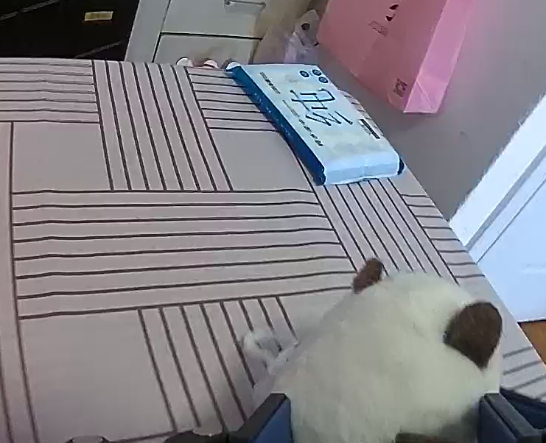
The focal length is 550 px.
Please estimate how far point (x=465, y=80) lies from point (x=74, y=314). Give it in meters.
Close to 0.794 meters.

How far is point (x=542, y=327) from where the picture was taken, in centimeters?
Roughly 136.4 centimeters.

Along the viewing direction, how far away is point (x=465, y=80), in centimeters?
85.3 centimeters from the camera.

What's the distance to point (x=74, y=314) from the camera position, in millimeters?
Roughly 224 millimeters.

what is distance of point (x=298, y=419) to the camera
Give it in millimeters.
Around 142 millimeters.

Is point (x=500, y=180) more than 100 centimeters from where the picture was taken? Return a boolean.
false

